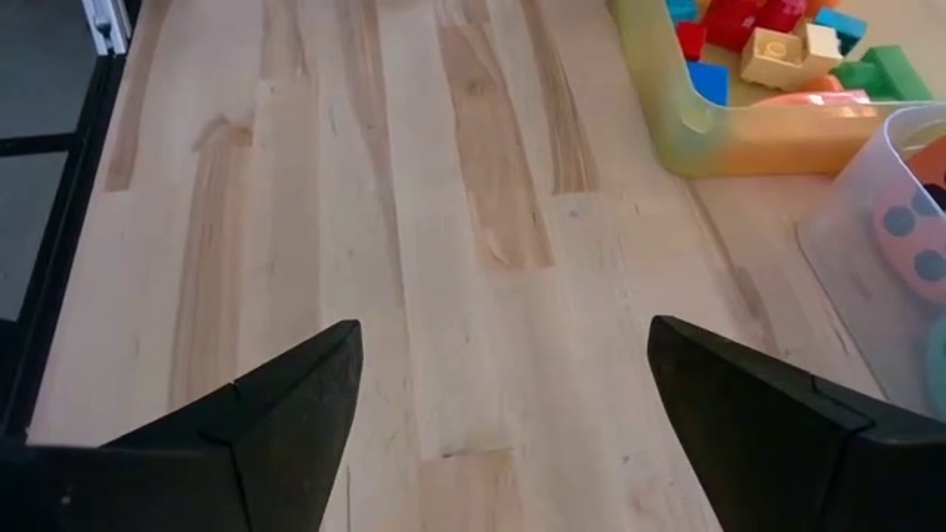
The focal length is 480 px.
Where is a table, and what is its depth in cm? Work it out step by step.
Position in the image: (444, 297)
Endpoints: (74, 266), (807, 266)
Apparent span = 807 - 74 = 733 px
True span ≈ 42.6 cm
Depth = focal length · true span / apparent span = 480 · 42.6 / 733 = 27.9 cm
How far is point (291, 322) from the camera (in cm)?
26.0
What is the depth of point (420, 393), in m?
0.243
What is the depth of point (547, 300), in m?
0.267
